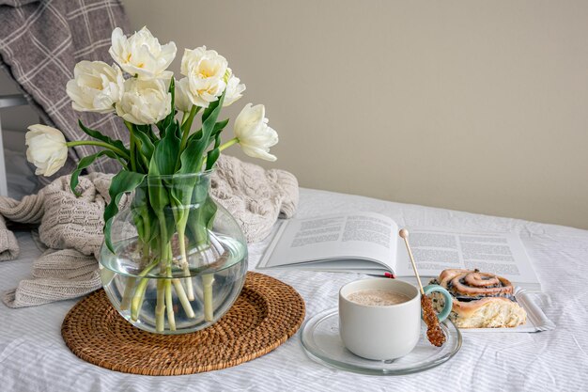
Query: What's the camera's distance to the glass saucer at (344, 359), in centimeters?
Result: Estimated at 107.3 cm.
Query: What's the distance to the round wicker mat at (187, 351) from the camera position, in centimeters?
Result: I'd say 109.7 cm.
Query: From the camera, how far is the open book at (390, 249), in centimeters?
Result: I'd say 138.0 cm.
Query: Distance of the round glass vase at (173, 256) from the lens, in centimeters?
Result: I'd say 107.7 cm.
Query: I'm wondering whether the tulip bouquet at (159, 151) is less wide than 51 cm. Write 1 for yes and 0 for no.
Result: 1
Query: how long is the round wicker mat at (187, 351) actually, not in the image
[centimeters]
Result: Somewhere around 26.7 cm.
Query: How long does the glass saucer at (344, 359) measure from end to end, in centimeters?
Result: I make the glass saucer at (344, 359) about 16.6 cm.
